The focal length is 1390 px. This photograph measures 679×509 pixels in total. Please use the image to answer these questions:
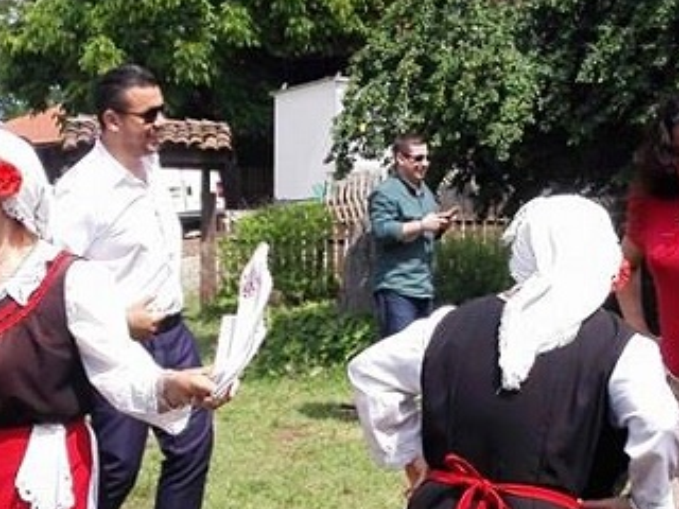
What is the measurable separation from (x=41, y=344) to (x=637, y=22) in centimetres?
885

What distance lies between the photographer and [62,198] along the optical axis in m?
4.63

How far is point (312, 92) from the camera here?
95.0 ft

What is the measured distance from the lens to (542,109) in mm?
12033

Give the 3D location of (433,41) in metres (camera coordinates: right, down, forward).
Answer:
(0.84, -1.88, 12.51)

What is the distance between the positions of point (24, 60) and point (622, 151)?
83.8ft

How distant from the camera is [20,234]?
11.2 feet

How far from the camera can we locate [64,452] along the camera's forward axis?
327 cm

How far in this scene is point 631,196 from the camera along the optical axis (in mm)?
4253

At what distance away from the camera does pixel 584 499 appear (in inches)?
112

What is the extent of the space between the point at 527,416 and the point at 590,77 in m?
9.08

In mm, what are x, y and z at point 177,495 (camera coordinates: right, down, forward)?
(-631, 935, 5349)

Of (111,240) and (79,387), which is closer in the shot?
(79,387)

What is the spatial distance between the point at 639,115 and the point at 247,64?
81.5ft

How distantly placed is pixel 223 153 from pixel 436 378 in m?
29.8

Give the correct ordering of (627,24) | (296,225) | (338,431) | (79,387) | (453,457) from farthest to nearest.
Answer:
(296,225) > (627,24) > (338,431) > (79,387) > (453,457)

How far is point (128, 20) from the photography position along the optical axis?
108 ft

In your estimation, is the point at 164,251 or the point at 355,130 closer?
the point at 164,251

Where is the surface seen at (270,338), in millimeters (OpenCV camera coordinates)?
(-645, 786, 12976)

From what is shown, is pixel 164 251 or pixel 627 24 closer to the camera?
pixel 164 251

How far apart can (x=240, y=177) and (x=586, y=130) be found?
25.3 metres

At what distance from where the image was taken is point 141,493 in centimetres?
763

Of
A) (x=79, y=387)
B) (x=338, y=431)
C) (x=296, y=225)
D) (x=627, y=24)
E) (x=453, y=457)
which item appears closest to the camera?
(x=453, y=457)
